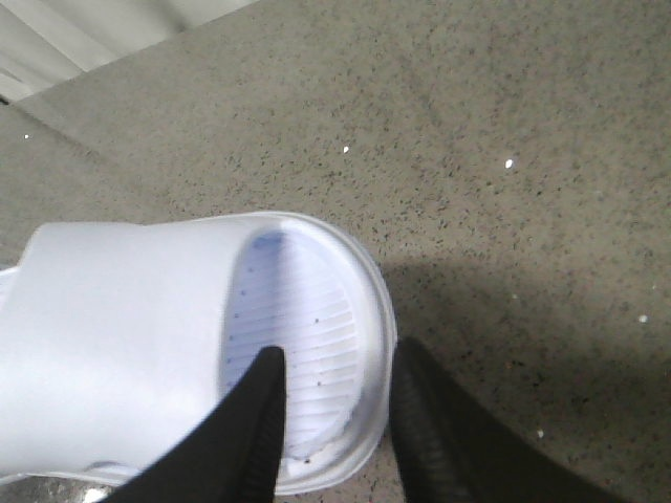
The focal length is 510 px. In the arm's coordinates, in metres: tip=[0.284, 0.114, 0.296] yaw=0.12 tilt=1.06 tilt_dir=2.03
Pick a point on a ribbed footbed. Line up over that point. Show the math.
Ribbed footbed: pixel (289, 303)
Spot straight below the gripper: (536, 485)
Offset right in the image ≈ -0.040 m
Offset up in the image ≈ 0.045 m
Image right, in the arm's axes = (cos(yaw), sin(yaw)) = (cos(0.12), sin(0.12)) = (0.993, 0.120)
Image up, in the arm's axes = (-sin(yaw), cos(yaw)) = (-0.120, 0.993)
Move = offset right · image right + offset up · image up = -0.040 · (0.993, 0.120) + 0.045 · (-0.120, 0.993) = (-0.045, 0.040) m
Target = tip + move = (0.284, 0.114) + (-0.045, 0.040) = (0.239, 0.154) m
Length of the move = √((-0.045)² + 0.040²) = 0.060 m
Already lined up (within 0.02 m)? 0.060 ≥ 0.02, so no
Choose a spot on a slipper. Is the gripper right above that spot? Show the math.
Slipper: pixel (133, 324)
Spot straight below the gripper: (536, 485)
Offset right in the image ≈ -0.075 m
Offset up in the image ≈ 0.033 m
Image right, in the arm's axes = (cos(yaw), sin(yaw)) = (cos(0.12), sin(0.12)) = (0.993, 0.120)
Image up, in the arm's axes = (-sin(yaw), cos(yaw)) = (-0.120, 0.993)
Move = offset right · image right + offset up · image up = -0.075 · (0.993, 0.120) + 0.033 · (-0.120, 0.993) = (-0.078, 0.024) m
Target = tip + move = (0.284, 0.114) + (-0.078, 0.024) = (0.206, 0.138) m
Length of the move = √((-0.078)² + 0.024²) = 0.082 m
Lined up (within 0.02 m)? 0.082 ≥ 0.02, so no
